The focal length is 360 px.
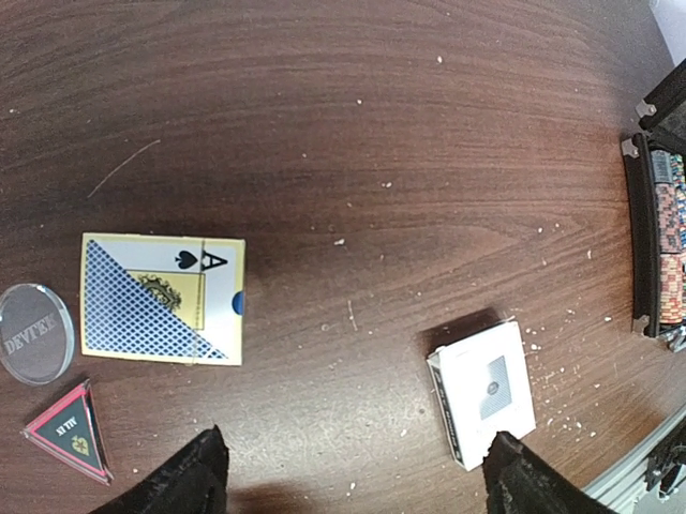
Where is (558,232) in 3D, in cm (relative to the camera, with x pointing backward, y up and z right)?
(-26.0, 2.8, 16.8)

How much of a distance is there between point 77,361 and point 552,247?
343mm

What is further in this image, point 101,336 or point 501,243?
point 501,243

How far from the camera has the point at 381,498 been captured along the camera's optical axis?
0.712 ft

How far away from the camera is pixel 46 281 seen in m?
0.16

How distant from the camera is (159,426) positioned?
18.1 centimetres

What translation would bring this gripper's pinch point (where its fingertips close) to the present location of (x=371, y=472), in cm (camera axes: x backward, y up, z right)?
(-12.3, -8.5, 1.2)

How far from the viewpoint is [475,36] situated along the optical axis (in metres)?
0.24

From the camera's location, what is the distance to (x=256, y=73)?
0.652 feet

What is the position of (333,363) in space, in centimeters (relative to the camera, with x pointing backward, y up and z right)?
(-21.0, -5.7, -1.1)

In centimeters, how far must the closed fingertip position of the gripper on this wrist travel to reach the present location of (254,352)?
11.9

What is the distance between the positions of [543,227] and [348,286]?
0.538 feet

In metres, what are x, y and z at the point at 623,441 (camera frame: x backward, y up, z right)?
(-0.295, -0.196, 0.305)

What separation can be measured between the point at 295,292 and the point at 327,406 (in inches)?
2.84

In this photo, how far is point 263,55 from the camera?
7.86 inches

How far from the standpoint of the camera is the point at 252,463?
7.68 inches

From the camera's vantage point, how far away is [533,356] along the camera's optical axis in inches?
9.91

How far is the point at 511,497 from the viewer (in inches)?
2.90

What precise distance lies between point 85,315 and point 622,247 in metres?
0.43

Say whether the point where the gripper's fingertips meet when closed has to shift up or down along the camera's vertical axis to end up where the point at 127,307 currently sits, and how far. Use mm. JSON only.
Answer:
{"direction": "up", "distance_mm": 32}

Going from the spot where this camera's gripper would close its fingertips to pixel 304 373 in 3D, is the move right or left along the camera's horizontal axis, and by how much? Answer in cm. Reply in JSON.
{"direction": "left", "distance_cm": 2.9}

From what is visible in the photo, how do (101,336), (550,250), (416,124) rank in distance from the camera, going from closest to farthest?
(101,336) → (416,124) → (550,250)

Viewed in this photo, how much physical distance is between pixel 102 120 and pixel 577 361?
40.1cm

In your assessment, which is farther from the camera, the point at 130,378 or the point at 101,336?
the point at 130,378

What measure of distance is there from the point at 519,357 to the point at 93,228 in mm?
282

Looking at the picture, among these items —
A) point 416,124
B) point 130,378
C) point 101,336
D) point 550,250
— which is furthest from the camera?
point 550,250

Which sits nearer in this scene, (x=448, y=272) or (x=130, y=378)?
(x=130, y=378)
